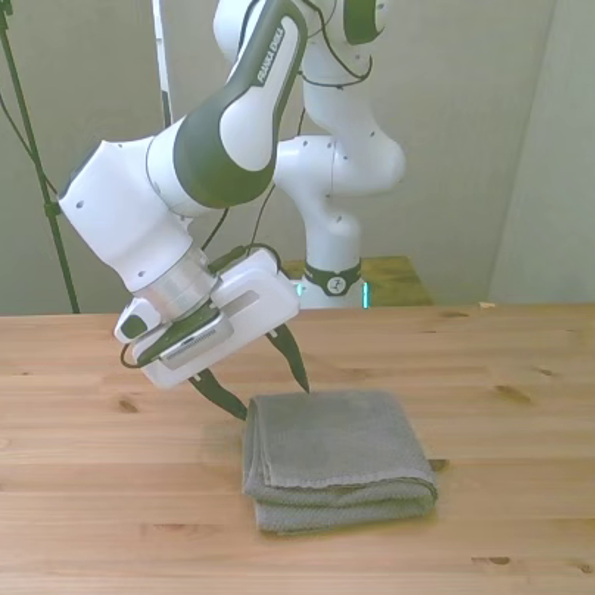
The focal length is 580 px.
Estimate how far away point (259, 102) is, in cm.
55.2
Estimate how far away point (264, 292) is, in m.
0.61
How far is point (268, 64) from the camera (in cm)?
56.8
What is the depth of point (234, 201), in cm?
54.9
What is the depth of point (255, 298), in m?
0.61
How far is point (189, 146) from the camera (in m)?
0.52
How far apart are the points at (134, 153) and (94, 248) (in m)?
0.10
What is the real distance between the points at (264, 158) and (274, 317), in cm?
16.6
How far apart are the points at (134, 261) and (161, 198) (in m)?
0.07
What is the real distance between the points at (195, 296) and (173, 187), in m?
0.11
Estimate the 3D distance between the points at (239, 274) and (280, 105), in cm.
17.1
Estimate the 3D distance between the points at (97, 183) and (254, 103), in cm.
16.5
